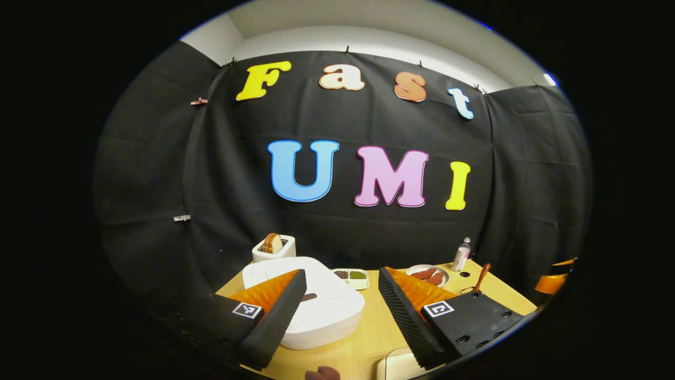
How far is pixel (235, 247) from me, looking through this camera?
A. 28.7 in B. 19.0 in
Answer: A. 28.7 in
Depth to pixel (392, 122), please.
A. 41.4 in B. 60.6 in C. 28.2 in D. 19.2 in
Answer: C. 28.2 in
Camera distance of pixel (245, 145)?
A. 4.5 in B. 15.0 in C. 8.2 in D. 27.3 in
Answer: D. 27.3 in
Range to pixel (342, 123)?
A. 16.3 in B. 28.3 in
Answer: B. 28.3 in
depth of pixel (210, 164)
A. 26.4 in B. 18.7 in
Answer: A. 26.4 in
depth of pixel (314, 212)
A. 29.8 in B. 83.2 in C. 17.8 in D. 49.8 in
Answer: A. 29.8 in
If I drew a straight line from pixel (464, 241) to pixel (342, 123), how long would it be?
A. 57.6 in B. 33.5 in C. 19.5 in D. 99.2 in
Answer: B. 33.5 in
